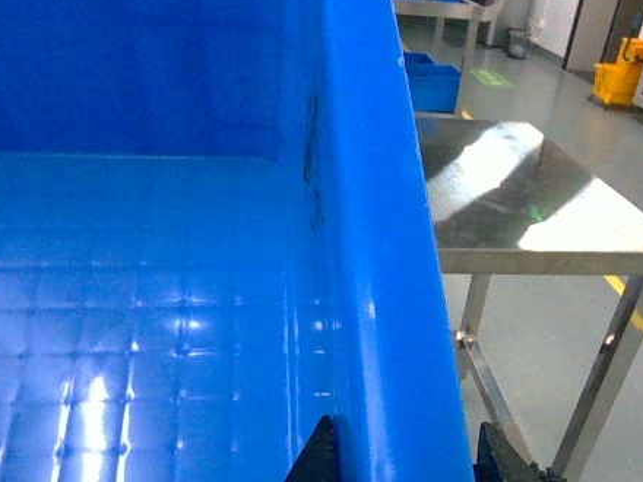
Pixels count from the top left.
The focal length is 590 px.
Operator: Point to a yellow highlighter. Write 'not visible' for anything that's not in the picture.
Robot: not visible
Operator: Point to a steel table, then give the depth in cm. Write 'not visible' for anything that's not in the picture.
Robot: x=538, y=209, 89.2 cm
